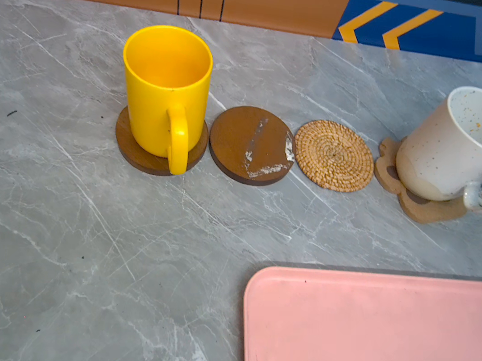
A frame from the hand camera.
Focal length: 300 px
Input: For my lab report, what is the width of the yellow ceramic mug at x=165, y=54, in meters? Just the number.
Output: 0.073
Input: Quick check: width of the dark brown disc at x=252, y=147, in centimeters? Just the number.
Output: 10.7
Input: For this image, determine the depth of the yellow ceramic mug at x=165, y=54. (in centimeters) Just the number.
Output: 30.7
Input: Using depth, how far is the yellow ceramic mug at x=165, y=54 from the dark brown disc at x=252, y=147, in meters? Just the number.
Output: 0.138
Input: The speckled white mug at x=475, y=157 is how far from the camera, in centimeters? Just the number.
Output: 30.0
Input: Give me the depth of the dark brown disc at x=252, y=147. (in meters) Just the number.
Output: 0.369
